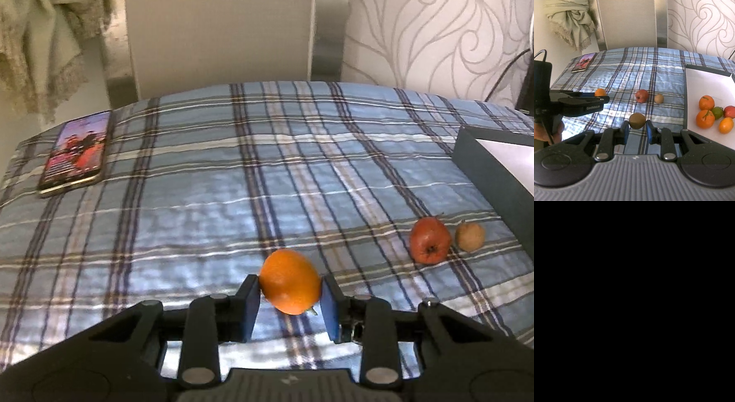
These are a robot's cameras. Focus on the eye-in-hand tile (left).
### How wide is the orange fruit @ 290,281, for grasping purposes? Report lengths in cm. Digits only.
3

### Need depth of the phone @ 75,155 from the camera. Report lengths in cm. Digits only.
27

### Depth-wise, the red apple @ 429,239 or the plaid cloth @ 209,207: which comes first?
red apple

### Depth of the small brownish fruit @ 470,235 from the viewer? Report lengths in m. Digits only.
0.20

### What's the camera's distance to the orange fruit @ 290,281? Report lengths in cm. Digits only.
14

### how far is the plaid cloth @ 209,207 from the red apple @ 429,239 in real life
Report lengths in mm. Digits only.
161

